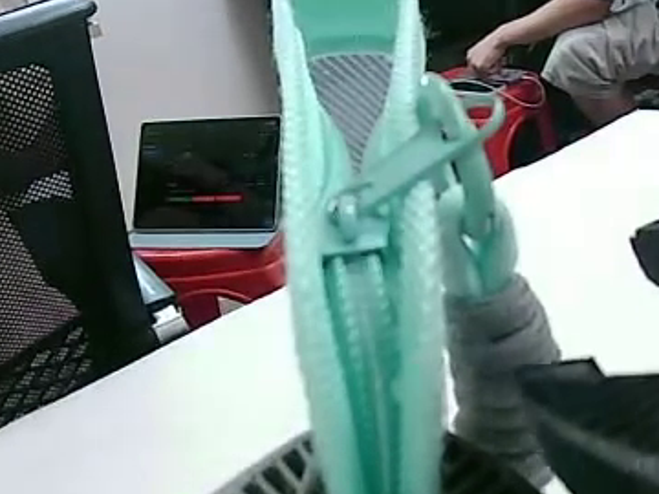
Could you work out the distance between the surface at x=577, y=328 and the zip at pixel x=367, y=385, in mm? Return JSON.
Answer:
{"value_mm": 331}
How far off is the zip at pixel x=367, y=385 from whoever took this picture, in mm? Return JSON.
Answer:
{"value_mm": 111}
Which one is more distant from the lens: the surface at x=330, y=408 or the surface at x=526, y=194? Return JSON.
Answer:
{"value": "surface at x=526, y=194"}
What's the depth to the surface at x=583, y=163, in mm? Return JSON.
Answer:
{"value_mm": 591}
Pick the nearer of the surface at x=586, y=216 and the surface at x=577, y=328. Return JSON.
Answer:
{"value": "surface at x=577, y=328"}
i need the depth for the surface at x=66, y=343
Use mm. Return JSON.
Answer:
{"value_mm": 620}
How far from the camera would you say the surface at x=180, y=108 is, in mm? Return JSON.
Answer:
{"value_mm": 2256}
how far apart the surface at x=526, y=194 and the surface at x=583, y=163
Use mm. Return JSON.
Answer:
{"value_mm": 61}
